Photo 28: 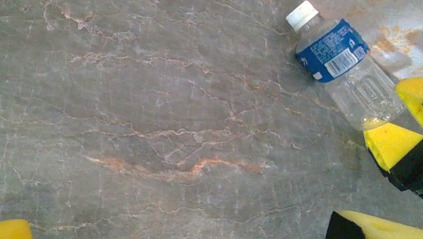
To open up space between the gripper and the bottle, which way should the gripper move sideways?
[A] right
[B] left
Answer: [B] left
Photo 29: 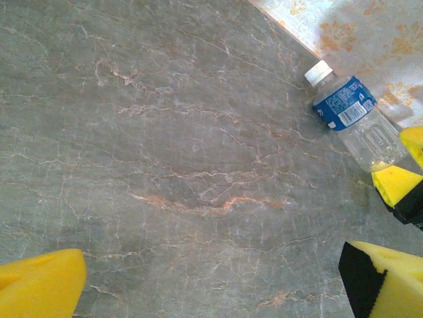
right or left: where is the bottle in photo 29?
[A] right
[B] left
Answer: [A] right
